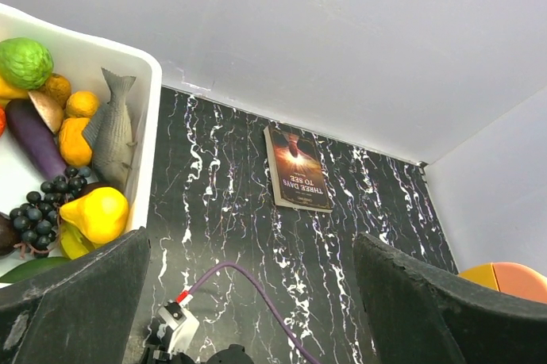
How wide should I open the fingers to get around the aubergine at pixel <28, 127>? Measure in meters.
Just about 0.048 m.

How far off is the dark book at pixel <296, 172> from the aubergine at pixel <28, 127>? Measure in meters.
Around 0.523 m.

